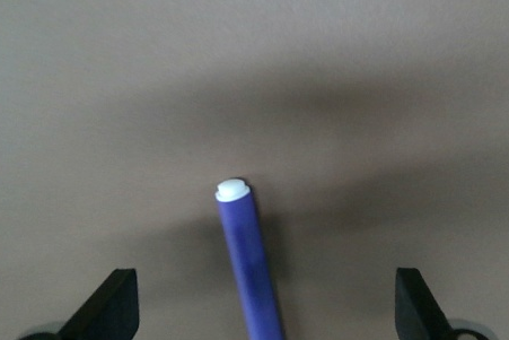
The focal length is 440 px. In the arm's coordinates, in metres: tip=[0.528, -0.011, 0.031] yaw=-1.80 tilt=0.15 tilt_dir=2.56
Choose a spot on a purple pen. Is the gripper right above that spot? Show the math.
Purple pen: pixel (249, 277)
Spot straight below the gripper: (276, 232)
Error right in the picture ≈ -0.010 m
Error up in the picture ≈ -0.017 m
Picture right, in the arm's axes = (cos(yaw), sin(yaw)) = (cos(-1.80), sin(-1.80)) = (-0.227, -0.974)
Picture up, in the arm's axes = (-sin(yaw), cos(yaw)) = (0.974, -0.227)
Move = error right × picture right + error up × picture up = -0.010 × (-0.227, -0.974) + (-0.017) × (0.974, -0.227) = (-0.014, 0.014) m
Target = tip + move = (0.528, -0.011) + (-0.014, 0.014) = (0.514, 0.003) m
Length of the move = √((-0.014)² + 0.014²) = 0.01980 m
Lined up (within 0.02 m)? 0.01980 < 0.02, so yes
